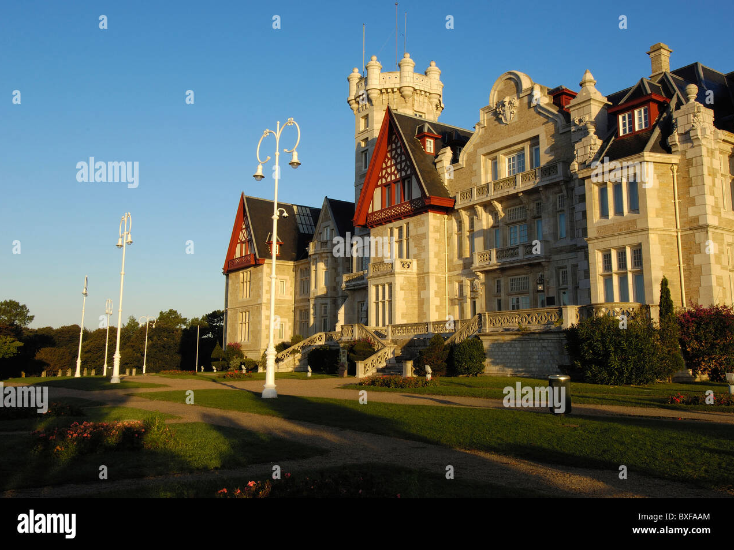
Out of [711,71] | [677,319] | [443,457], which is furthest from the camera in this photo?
[711,71]

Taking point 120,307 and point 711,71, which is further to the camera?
point 120,307

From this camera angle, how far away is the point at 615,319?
75.6ft

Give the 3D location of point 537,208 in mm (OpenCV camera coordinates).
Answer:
(9559, -3714, 32740)

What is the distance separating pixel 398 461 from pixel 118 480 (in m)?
4.40

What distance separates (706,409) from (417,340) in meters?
19.3

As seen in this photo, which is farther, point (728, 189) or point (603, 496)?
point (728, 189)

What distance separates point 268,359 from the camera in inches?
830

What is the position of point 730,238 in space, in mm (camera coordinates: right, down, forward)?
(15828, -1610, 25555)

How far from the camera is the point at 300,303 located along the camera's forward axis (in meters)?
56.7

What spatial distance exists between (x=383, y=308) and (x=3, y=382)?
890 inches

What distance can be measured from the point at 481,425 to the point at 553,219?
20.6 m

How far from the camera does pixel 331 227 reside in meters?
52.0

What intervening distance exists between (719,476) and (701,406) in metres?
9.19

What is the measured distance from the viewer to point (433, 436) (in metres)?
12.3

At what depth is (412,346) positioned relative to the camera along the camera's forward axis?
34171mm

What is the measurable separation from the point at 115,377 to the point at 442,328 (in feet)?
63.6

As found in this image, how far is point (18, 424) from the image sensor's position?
47.9 feet

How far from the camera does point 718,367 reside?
911 inches

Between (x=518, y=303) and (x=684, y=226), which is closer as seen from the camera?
(x=684, y=226)

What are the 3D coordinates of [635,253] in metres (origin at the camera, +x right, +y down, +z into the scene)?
(11.81, -0.96, 25.77)

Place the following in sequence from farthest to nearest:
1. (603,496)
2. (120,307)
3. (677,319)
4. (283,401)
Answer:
(120,307), (677,319), (283,401), (603,496)

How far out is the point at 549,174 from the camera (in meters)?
31.4
